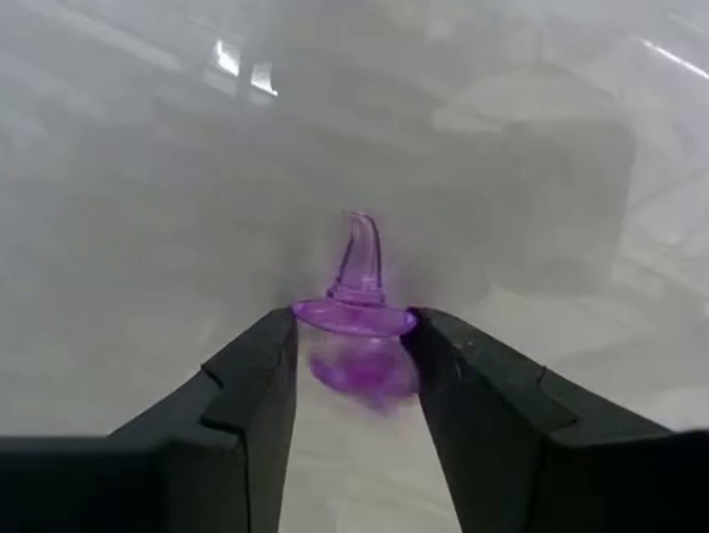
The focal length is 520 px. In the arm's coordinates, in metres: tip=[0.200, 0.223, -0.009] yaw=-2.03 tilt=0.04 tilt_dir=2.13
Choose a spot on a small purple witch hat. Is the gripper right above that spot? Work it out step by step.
Small purple witch hat: at (356, 285)
Where the gripper would land: (367, 333)
Error right in the picture: about -0.003 m
Error up in the picture: about 0.015 m
Picture right, in the arm's axes = (cos(yaw), sin(yaw)) = (cos(-2.03), sin(-2.03)) = (-0.443, -0.896)
Picture up, in the arm's axes = (-sin(yaw), cos(yaw)) = (0.896, -0.443)
Move = error right * picture right + error up * picture up = -0.003 * (-0.443, -0.896) + 0.015 * (0.896, -0.443) = (0.015, -0.004) m
Target = tip + move = (0.200, 0.223) + (0.015, -0.004) = (0.215, 0.219) m
Length of the move = sqrt(0.015^2 + (-0.004)^2) = 0.016 m
Lined up (within 0.02 m)? 0.016 < 0.02, so yes
